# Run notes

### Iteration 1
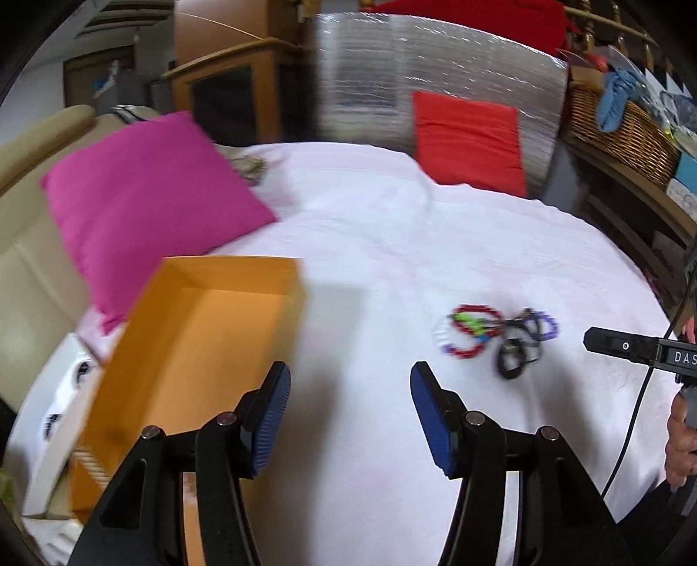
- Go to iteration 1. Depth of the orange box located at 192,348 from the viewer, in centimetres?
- Maybe 27.5 centimetres.

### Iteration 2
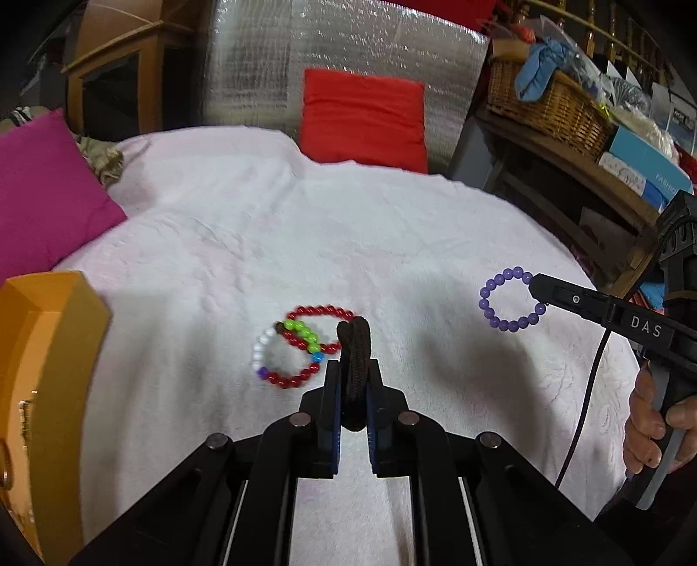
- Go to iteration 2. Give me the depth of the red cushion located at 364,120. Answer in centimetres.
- About 66.4 centimetres.
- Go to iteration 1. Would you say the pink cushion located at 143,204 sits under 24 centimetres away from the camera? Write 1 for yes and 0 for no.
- 0

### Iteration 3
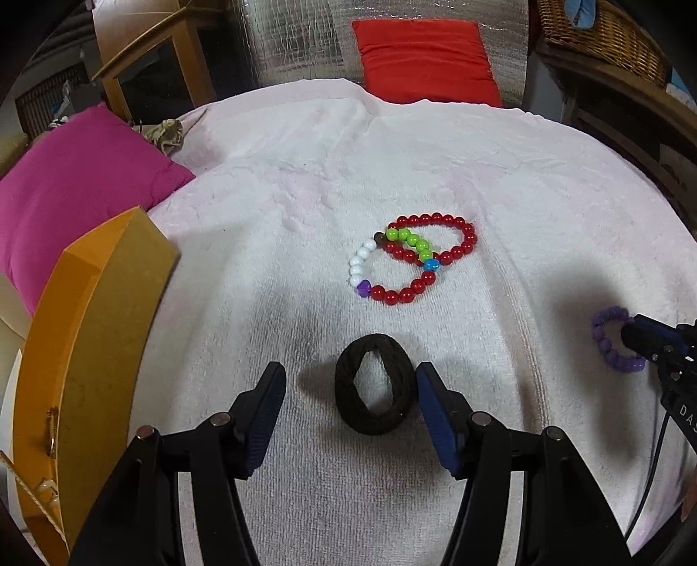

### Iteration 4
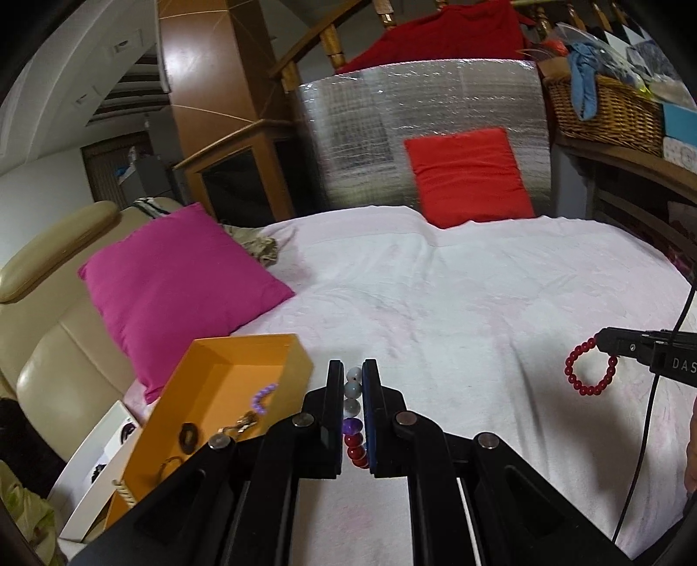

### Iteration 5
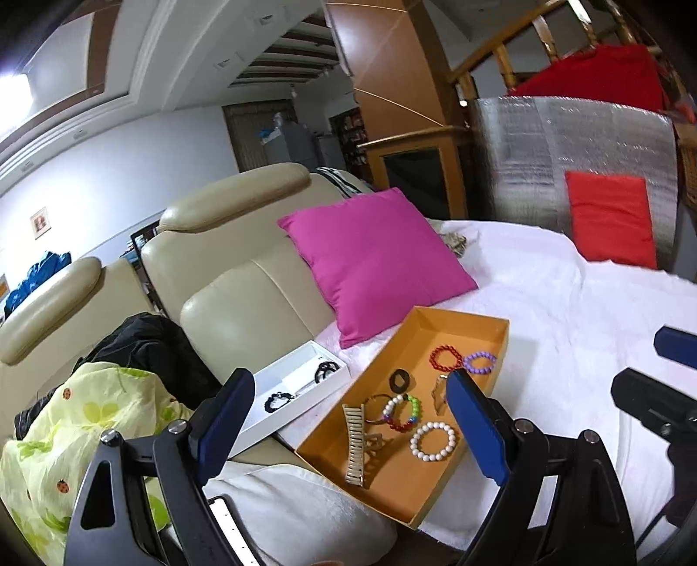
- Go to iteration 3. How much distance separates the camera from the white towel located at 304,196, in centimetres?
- 23.6 centimetres from the camera.
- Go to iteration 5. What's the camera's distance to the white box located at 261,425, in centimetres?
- Looks like 40.6 centimetres.
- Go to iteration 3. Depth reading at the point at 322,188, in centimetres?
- Its depth is about 24.0 centimetres.
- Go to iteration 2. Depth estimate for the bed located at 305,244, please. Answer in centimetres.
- Somewhere near 31.2 centimetres.
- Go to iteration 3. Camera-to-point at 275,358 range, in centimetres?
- Somewhere near 14.4 centimetres.
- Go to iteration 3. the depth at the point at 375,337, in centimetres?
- Around 14.0 centimetres.
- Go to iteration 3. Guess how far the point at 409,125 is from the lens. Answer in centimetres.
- I'd say 34.8 centimetres.
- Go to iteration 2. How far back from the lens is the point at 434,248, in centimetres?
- 34.7 centimetres from the camera.
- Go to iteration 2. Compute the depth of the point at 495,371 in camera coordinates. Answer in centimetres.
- Looks like 22.5 centimetres.
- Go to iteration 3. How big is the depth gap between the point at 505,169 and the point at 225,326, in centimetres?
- I'd say 6.3 centimetres.
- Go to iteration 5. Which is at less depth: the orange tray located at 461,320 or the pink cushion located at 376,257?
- The orange tray is the nearer one.
